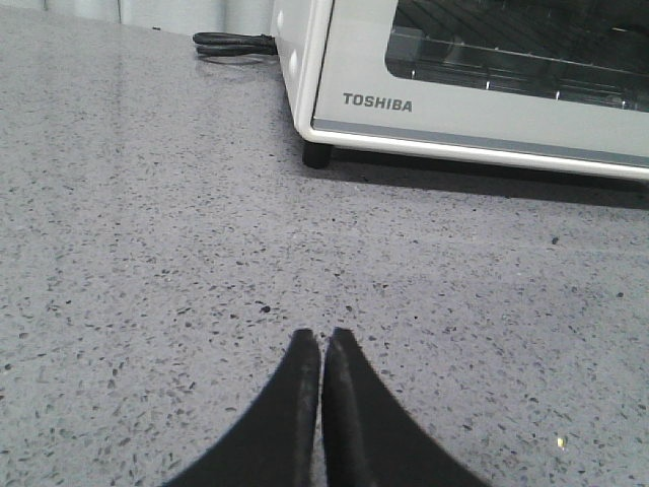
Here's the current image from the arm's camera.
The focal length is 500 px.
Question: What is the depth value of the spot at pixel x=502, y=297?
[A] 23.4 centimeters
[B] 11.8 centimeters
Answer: A

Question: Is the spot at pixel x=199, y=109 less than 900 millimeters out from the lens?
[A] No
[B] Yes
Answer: B

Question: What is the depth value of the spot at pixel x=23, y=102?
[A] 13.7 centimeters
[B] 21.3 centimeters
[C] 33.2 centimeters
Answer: C

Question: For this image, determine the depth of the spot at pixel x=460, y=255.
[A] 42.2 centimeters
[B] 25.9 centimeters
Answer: B

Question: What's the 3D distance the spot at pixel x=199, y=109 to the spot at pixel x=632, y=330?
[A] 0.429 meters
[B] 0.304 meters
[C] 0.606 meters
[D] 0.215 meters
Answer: B

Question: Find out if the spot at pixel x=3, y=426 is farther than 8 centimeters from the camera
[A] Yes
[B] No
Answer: A

